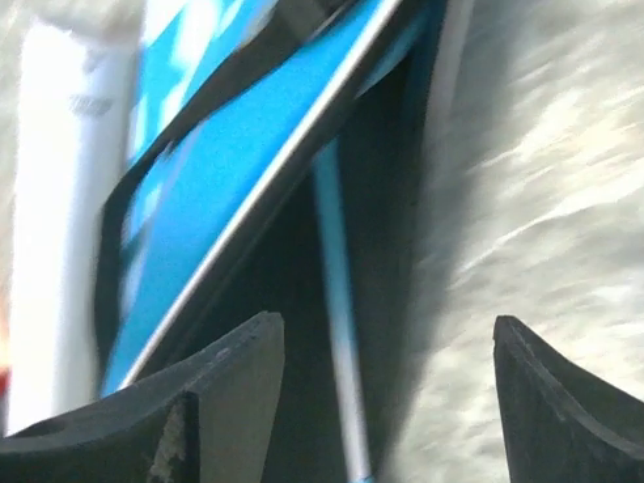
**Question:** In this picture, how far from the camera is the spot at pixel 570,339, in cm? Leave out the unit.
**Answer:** 24.7

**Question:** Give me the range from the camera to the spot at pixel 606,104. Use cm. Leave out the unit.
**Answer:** 22.0

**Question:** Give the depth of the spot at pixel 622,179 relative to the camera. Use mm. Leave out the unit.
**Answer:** 221

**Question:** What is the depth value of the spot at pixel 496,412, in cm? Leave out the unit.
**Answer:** 28.0

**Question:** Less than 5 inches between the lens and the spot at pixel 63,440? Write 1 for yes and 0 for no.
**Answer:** 1

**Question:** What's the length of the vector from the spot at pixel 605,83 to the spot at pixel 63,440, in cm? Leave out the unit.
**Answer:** 22.6

